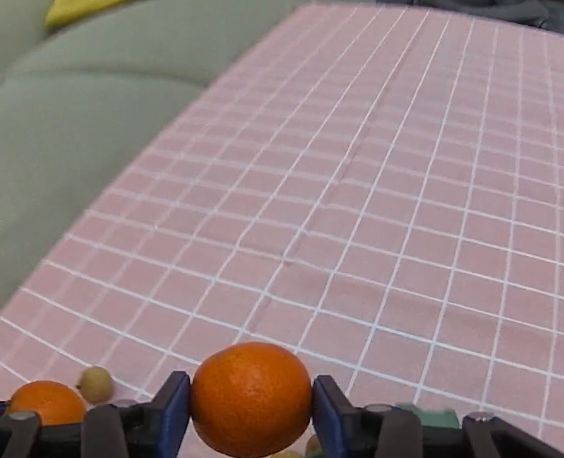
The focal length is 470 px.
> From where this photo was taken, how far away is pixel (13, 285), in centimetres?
44.2 cm from the camera.
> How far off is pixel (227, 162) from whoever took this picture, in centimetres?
I'd estimate 52.2 cm.
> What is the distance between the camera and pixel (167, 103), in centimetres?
Around 69.9 cm.
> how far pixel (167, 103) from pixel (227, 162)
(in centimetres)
Around 24.3 cm.
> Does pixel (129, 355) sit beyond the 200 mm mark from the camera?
yep
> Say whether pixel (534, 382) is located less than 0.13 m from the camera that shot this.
nope
